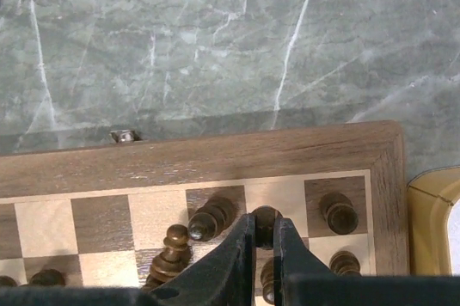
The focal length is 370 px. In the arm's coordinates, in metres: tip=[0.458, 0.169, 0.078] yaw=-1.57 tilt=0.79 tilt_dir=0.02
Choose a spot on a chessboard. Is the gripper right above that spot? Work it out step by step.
Chessboard: pixel (169, 152)
Spot straight below the gripper: (270, 219)
Gap right in the picture ≈ -0.053 m
Gap up in the picture ≈ 0.030 m
Picture right, in the arm's axes = (cos(yaw), sin(yaw)) = (cos(-1.57), sin(-1.57)) = (0.001, -1.000)
Picture up, in the arm's axes = (-sin(yaw), cos(yaw)) = (1.000, 0.001)
Move = gap right * picture right + gap up * picture up = -0.053 * (0.001, -1.000) + 0.030 * (1.000, 0.001) = (0.030, 0.053) m
Goal = tip + move = (0.458, 0.169) + (0.030, 0.053) = (0.488, 0.222) m
Length of the move = sqrt(0.030^2 + 0.053^2) = 0.061 m
Lined up (within 0.02 m)? 0.061 >= 0.02, so no
